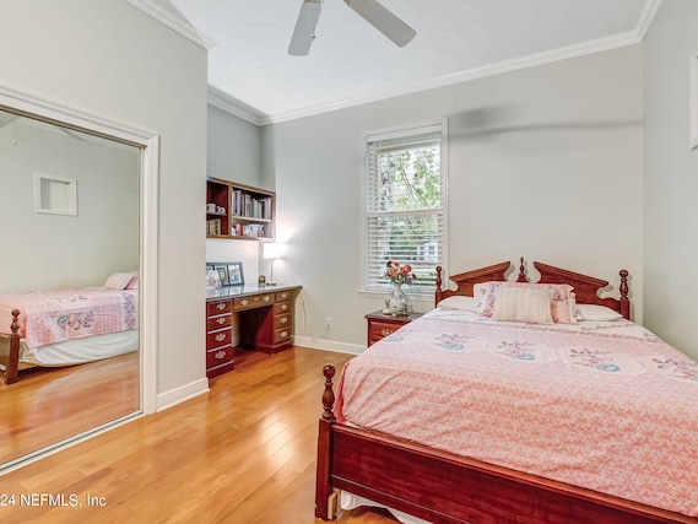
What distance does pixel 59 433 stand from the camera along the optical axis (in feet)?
7.49

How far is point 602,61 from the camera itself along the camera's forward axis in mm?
2969

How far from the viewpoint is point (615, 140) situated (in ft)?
9.62

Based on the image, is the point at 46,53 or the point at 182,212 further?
the point at 182,212

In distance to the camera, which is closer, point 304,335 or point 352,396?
point 352,396

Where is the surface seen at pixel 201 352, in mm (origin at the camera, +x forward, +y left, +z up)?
(3092, 1246, -774)

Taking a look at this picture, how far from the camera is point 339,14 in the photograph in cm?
262

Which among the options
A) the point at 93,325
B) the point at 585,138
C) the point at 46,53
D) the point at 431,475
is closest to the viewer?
the point at 431,475

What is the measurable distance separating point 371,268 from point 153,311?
223cm

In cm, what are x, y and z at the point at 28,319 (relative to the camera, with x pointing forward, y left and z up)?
(216, 186, -34)

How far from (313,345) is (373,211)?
1.79 metres

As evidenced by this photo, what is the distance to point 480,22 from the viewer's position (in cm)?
271

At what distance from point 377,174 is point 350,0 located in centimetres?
238

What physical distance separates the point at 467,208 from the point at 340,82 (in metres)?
1.86

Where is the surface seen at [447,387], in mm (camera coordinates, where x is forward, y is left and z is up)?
(1453, -408, -516)

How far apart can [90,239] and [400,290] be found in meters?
2.55

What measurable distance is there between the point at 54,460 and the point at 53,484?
260 millimetres

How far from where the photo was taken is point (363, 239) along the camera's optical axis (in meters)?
4.10

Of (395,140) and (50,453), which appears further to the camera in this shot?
(395,140)

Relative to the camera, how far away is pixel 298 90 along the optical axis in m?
3.90

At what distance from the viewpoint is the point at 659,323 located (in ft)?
8.28

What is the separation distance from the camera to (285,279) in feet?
15.2

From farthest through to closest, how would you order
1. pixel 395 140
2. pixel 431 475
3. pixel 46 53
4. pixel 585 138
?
1. pixel 395 140
2. pixel 585 138
3. pixel 46 53
4. pixel 431 475
